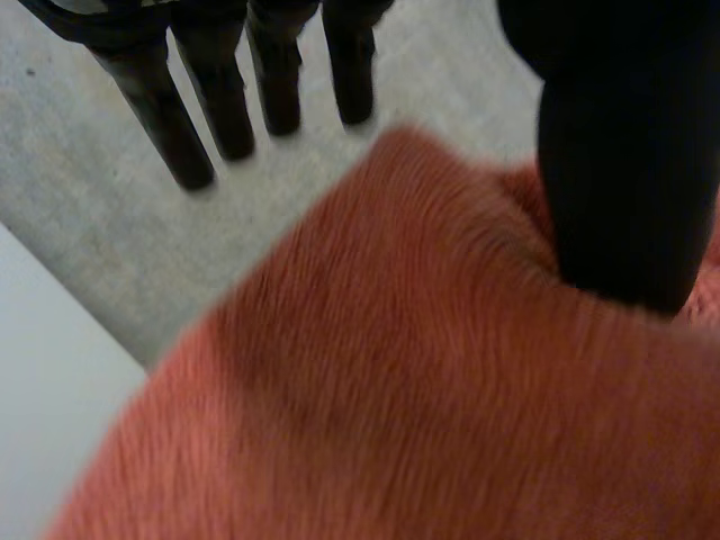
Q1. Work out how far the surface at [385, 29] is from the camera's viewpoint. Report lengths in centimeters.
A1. 50.2 centimeters

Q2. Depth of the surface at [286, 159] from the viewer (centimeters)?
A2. 49.9 centimeters

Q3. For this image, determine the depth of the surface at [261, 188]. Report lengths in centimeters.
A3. 49.8 centimeters

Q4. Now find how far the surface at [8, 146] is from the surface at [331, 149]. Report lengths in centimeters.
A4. 33.2 centimeters

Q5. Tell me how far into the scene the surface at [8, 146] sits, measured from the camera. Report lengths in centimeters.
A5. 44.7 centimeters

